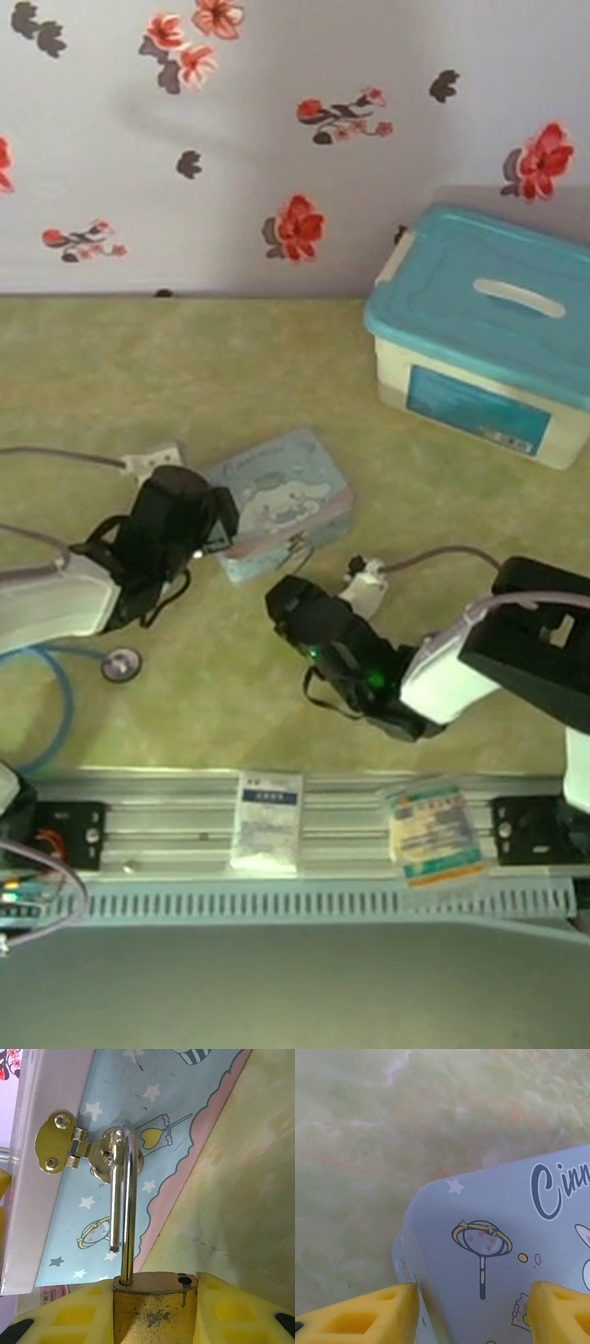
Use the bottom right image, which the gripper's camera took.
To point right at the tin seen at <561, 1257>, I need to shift 0.033 m to the right and 0.000 m up.
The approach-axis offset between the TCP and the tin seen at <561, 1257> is 0.011 m.
